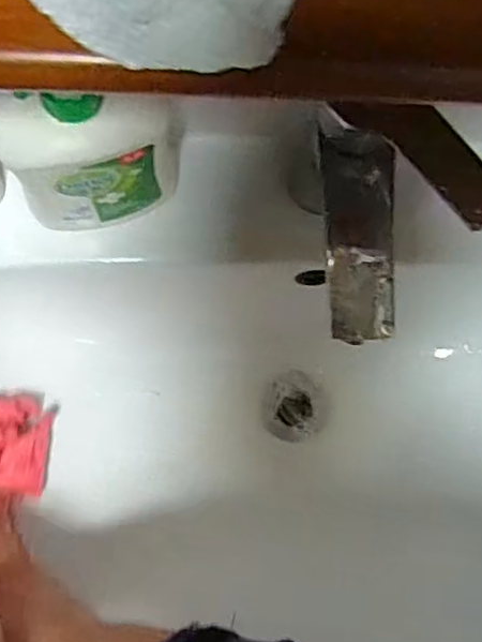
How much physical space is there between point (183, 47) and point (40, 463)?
390 millimetres

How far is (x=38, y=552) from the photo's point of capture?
55.2cm

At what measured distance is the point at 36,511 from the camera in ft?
1.82

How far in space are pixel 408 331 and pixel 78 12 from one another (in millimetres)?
488

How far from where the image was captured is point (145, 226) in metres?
0.57

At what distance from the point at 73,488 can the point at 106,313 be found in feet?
0.49

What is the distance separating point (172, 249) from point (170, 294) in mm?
39

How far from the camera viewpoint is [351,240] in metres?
0.38

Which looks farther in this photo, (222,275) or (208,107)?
(222,275)

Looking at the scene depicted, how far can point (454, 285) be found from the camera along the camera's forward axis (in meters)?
0.62

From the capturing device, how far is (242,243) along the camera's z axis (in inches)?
23.66

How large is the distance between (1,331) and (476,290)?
0.41 meters

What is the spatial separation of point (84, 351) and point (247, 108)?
0.24m

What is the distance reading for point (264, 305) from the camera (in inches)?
24.34

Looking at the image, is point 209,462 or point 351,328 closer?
point 351,328

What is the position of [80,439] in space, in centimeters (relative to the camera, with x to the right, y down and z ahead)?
(-13.5, 10.2, 57.6)

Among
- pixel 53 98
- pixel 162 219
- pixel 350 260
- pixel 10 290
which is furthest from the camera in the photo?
pixel 162 219

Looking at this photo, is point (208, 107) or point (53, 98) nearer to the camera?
point (53, 98)

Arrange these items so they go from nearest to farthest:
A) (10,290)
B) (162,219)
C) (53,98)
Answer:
(53,98) < (10,290) < (162,219)

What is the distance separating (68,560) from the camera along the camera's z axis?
566 millimetres

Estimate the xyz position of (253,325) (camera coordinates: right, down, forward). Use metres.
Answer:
(0.012, 0.005, 0.621)

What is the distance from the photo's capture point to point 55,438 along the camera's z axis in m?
0.56

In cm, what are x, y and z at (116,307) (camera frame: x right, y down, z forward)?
(-10.3, -1.0, 57.7)
